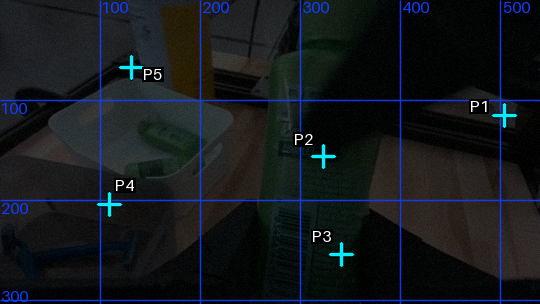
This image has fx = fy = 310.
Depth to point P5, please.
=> roughly 23.4 inches
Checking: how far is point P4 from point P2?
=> roughly 14.8 inches
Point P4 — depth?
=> roughly 15.1 inches
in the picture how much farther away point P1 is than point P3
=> roughly 18.3 inches
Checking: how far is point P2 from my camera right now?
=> roughly 3.2 inches
